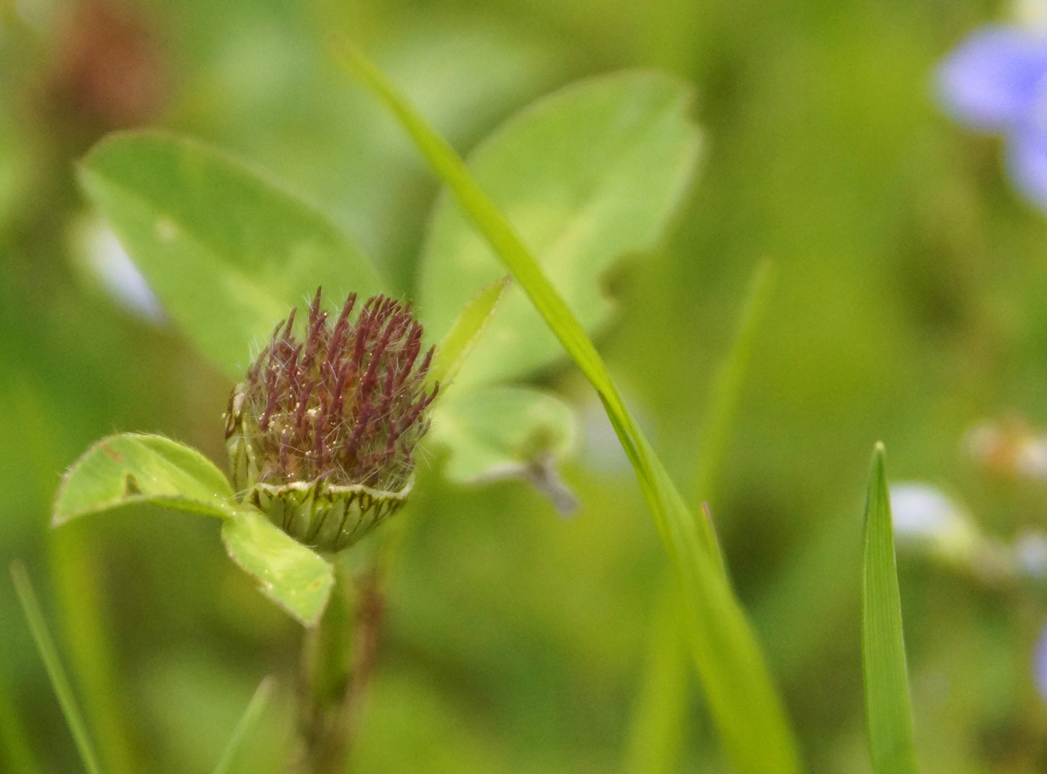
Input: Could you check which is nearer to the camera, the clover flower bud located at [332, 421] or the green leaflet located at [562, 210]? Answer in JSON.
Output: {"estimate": "clover flower bud"}
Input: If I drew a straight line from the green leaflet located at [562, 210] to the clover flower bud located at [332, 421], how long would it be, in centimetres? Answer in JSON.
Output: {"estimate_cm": 3.3}
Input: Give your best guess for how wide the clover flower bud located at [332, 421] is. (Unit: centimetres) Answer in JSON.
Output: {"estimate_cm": 1.3}
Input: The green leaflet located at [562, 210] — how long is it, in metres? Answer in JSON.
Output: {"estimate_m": 0.025}
